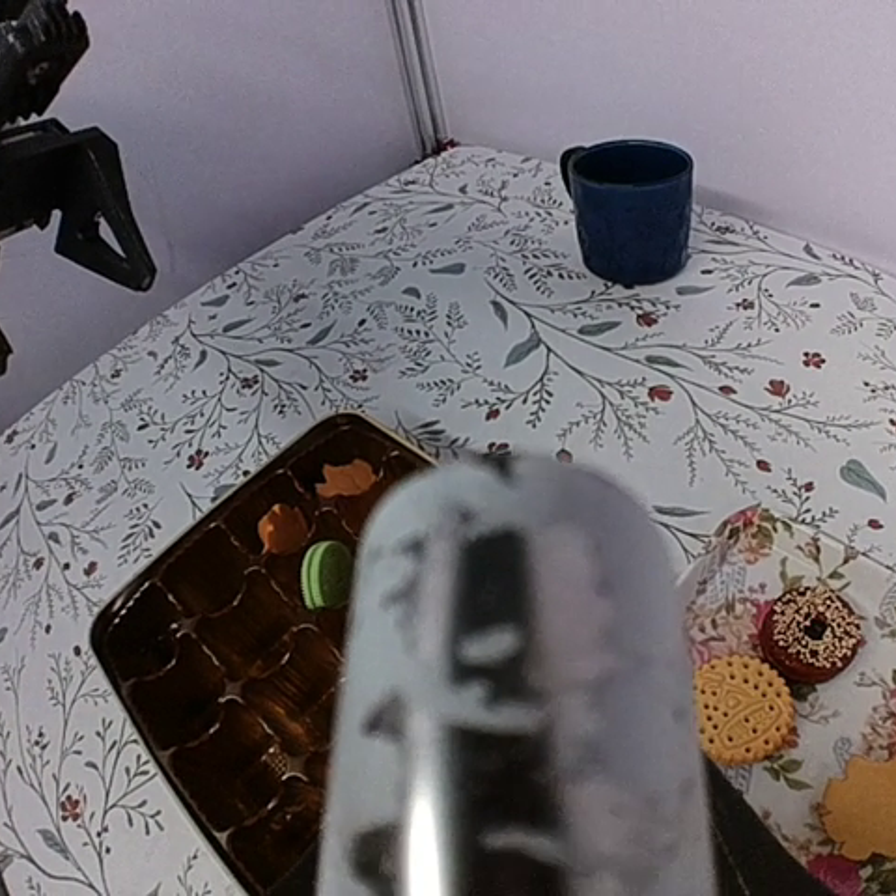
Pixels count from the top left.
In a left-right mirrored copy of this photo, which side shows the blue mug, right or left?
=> left
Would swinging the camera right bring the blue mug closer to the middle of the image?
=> yes
